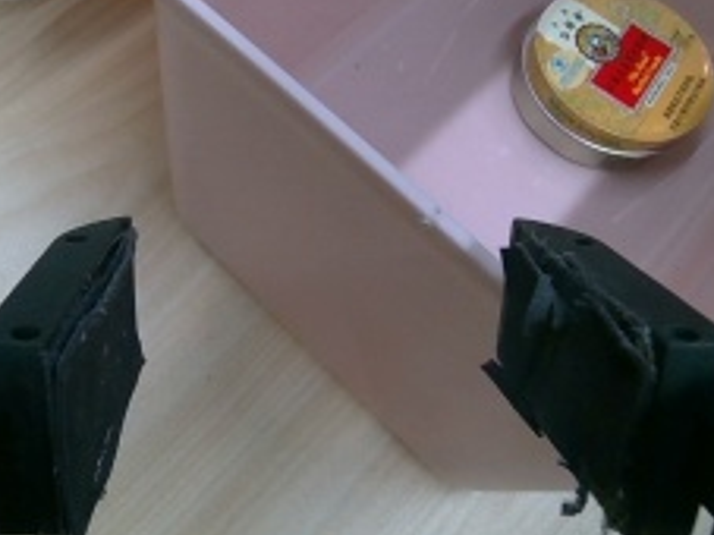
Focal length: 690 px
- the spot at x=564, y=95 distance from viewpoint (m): 0.256
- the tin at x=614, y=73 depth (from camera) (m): 0.264
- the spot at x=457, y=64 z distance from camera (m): 0.279
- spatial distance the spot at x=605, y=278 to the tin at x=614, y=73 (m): 0.203
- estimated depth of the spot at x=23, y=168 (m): 0.227
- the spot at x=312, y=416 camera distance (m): 0.224
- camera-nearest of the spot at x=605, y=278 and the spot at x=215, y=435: spot at x=605, y=278
